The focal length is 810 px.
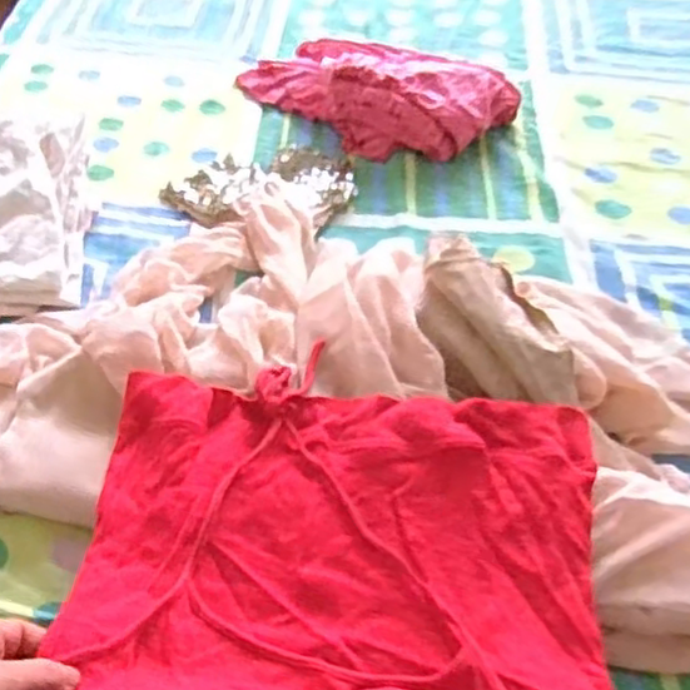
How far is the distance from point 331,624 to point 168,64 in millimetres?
816

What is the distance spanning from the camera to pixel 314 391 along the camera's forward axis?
2.242 feet

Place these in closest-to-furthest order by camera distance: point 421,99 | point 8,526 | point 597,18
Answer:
point 8,526
point 421,99
point 597,18

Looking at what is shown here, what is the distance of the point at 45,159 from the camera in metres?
0.801

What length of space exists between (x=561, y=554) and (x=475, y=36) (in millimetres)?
800

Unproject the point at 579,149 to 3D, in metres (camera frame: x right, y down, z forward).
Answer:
(0.240, -0.203, 0.997)

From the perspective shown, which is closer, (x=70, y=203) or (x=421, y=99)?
(x=70, y=203)

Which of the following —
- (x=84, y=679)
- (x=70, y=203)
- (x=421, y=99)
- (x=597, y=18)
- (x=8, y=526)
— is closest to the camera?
(x=84, y=679)

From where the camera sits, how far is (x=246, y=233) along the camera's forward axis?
81.0 centimetres

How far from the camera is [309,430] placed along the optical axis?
0.623 m

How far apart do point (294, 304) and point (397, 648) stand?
0.315 metres

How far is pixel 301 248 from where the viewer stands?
0.799m

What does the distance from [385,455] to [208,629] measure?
0.187 meters

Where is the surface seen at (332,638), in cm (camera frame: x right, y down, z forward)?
(-0.9, 19.8, 53.6)

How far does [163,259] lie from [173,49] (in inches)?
18.87

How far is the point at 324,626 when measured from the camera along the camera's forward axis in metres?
0.540

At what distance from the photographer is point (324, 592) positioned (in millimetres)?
551

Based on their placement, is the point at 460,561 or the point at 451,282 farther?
the point at 451,282

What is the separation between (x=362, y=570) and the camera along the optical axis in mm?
567

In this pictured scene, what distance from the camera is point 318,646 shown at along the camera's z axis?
532 mm

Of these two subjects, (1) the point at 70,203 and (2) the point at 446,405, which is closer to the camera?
(2) the point at 446,405

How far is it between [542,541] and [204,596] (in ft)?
0.759

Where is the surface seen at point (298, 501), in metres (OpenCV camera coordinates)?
(-0.035, 0.115, 0.587)
